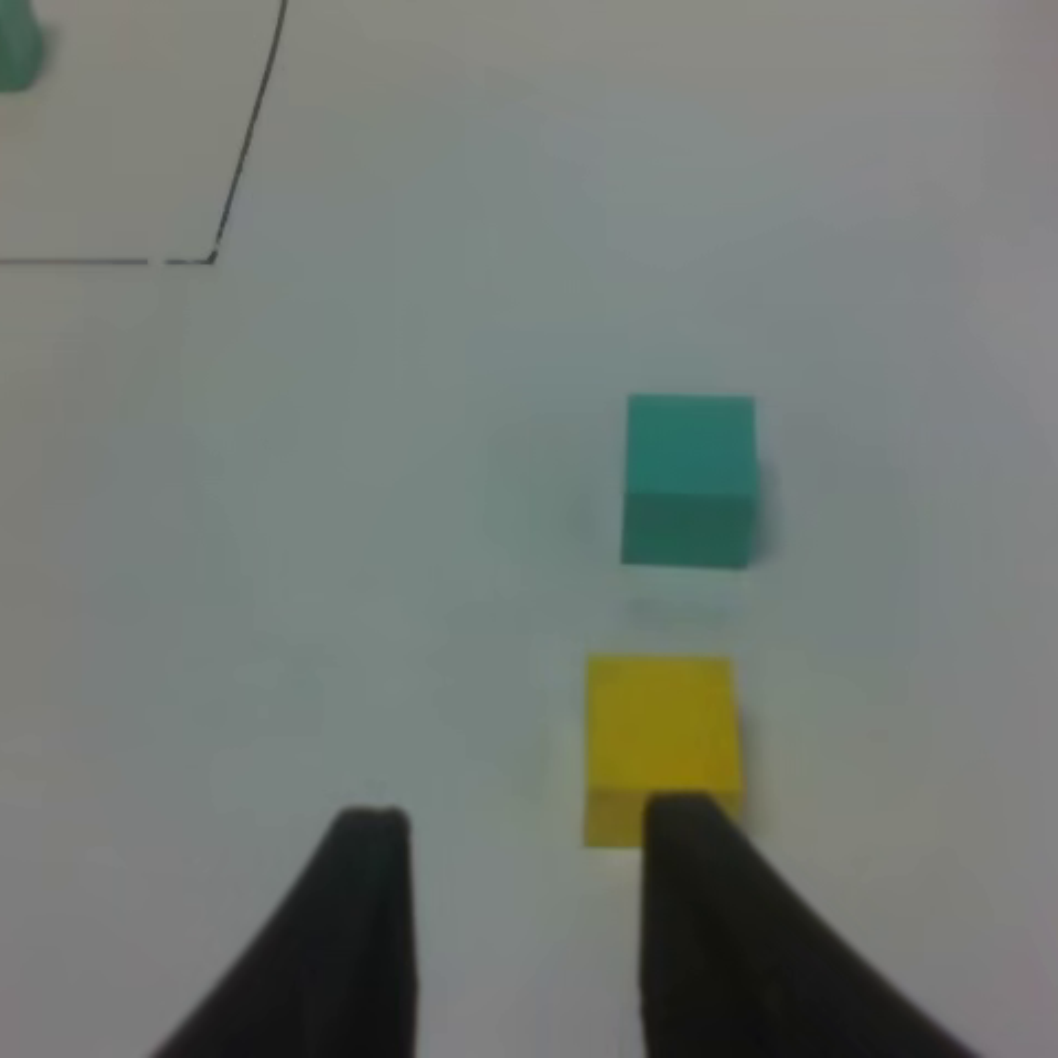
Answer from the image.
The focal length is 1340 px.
Prompt: Quick one: depth of the teal cube at pixel (693, 446)? Roughly is fine. Answer in a sentence.
Response: The teal cube at pixel (693, 446) is at a depth of 42 centimeters.

Prompt: 2 centimeters wide hole, the teal cube at pixel (693, 446) pass or not
Reply YES or NO.
Response: NO.

